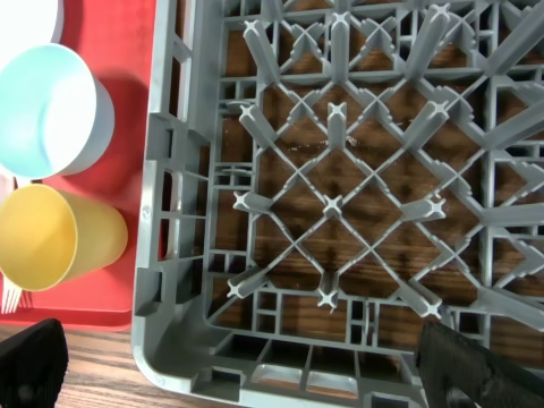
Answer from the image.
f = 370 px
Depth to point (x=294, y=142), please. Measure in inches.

12.0 inches.

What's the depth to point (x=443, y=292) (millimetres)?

279 millimetres.

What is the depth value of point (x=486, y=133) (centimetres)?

26.8 centimetres.

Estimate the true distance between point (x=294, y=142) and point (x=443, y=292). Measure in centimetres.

16.0 centimetres.

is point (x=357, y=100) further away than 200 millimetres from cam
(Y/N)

Y.

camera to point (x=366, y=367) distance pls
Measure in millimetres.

261 millimetres.

